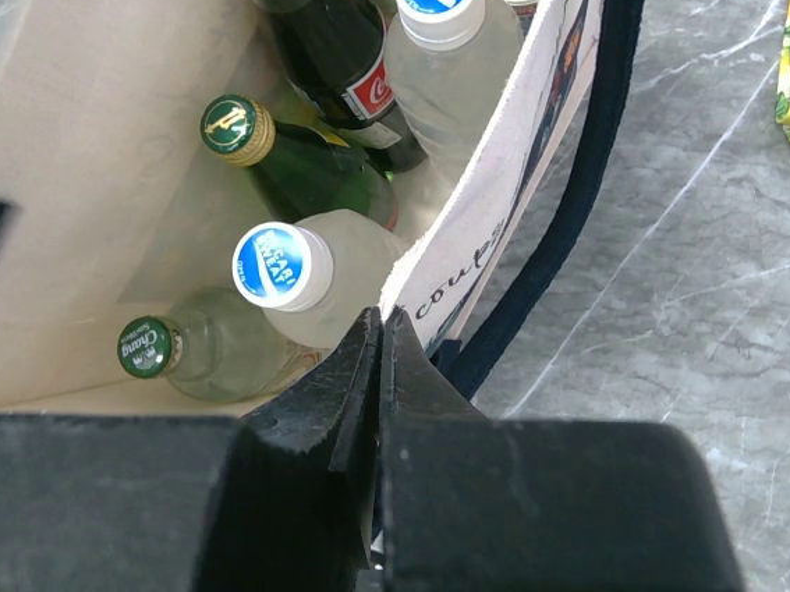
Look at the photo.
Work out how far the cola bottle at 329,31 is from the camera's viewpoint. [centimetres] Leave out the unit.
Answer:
22.9
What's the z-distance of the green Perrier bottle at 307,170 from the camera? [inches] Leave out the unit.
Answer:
10.5
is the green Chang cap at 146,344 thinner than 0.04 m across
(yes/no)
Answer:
Yes
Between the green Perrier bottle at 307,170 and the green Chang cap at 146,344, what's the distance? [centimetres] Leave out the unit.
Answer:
10.7
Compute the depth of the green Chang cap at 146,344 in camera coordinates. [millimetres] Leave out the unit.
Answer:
238
